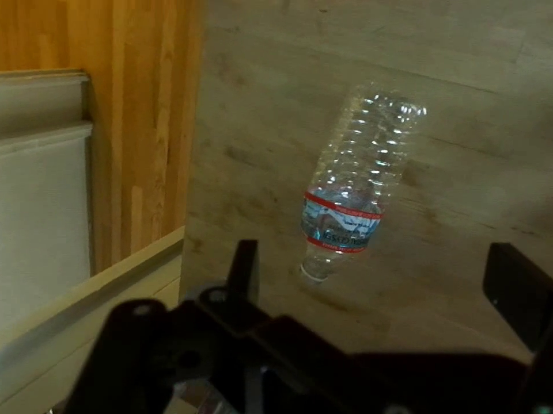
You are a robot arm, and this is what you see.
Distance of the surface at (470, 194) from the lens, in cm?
Looks like 35.5 centimeters.
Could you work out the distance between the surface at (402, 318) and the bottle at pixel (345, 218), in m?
Just about 0.143 meters.
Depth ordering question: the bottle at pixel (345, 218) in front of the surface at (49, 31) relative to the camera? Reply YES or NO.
YES
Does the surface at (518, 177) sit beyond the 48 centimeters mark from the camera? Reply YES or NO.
NO
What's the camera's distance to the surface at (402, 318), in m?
Roughly 0.422 meters.
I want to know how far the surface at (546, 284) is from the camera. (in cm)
That's 12.3 centimeters.
